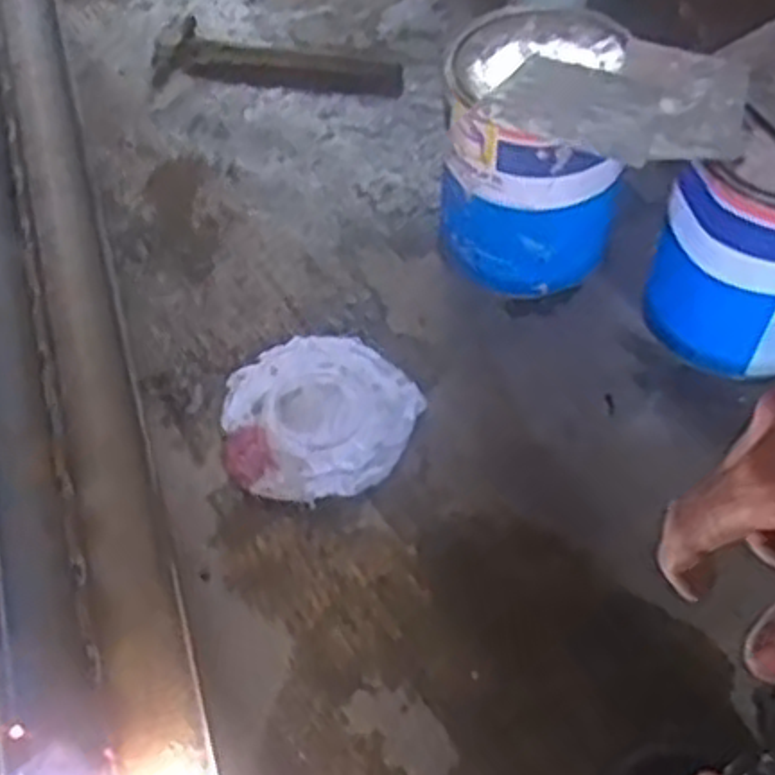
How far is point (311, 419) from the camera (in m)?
0.944
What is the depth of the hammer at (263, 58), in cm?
122.8
